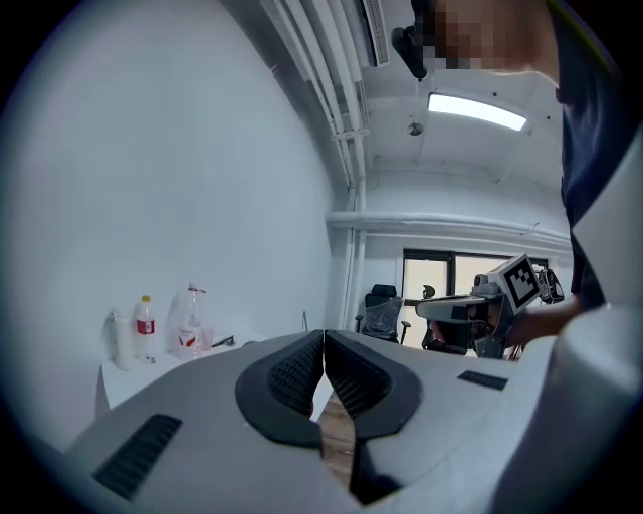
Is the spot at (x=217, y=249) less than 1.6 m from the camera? yes
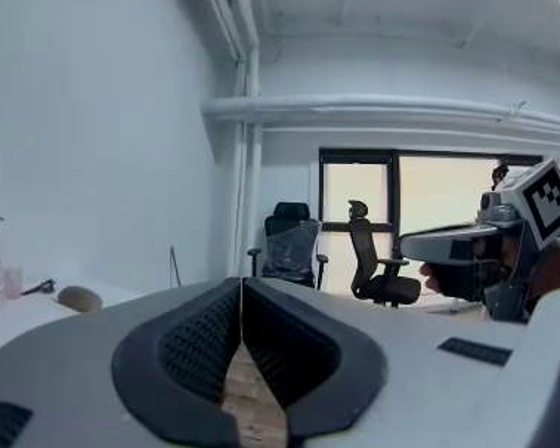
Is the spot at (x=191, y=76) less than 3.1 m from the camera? yes
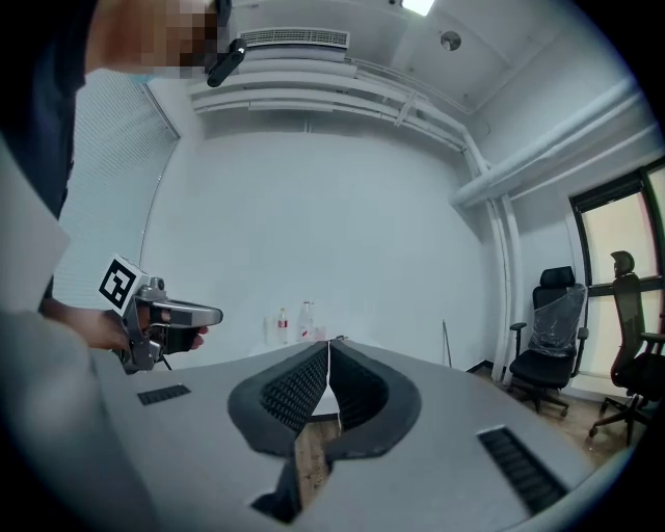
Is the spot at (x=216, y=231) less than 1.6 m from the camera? yes
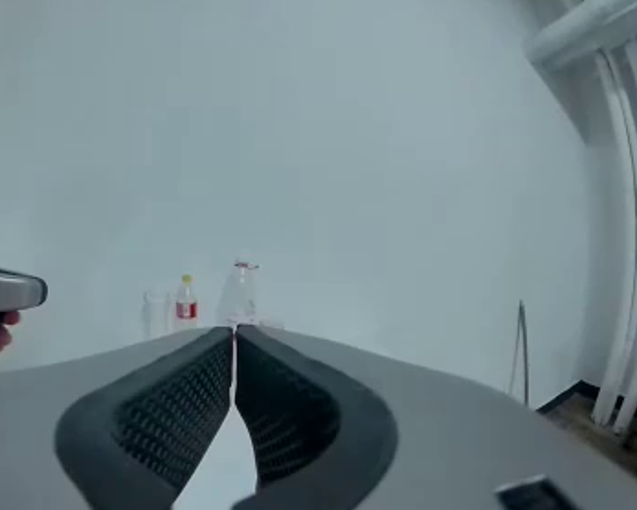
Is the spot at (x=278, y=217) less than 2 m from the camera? yes
